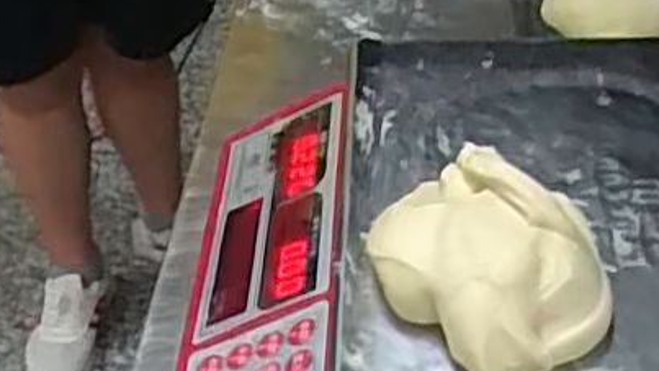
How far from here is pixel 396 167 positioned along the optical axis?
508 millimetres

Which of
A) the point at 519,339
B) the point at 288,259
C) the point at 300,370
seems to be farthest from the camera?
the point at 288,259

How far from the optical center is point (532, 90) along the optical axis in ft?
1.819

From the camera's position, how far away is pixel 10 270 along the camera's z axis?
1.719 meters

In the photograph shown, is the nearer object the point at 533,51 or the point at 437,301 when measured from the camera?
the point at 437,301

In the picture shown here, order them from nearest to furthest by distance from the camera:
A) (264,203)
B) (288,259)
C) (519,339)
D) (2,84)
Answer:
(519,339) → (288,259) → (264,203) → (2,84)

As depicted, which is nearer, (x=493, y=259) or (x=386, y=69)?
(x=493, y=259)

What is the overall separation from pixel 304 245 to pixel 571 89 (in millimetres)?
166

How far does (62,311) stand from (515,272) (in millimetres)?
1276

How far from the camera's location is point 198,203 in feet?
2.139

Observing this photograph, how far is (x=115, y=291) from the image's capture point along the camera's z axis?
1.691 m

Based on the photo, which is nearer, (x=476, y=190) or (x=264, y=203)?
(x=476, y=190)

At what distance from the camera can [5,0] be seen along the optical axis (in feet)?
4.029

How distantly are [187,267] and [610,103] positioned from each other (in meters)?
0.255

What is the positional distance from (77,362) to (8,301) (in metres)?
0.187

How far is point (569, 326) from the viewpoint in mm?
398

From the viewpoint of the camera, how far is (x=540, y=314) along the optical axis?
394 millimetres

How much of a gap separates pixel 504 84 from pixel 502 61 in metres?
0.024

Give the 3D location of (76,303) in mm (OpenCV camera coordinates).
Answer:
(-374, 174, 1567)

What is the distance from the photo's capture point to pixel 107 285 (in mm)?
1662

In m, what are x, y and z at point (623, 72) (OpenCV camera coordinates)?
(0.161, -0.062, 0.564)

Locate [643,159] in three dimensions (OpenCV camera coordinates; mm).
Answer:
(155, -13, 505)

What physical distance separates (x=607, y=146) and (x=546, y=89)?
0.057 metres
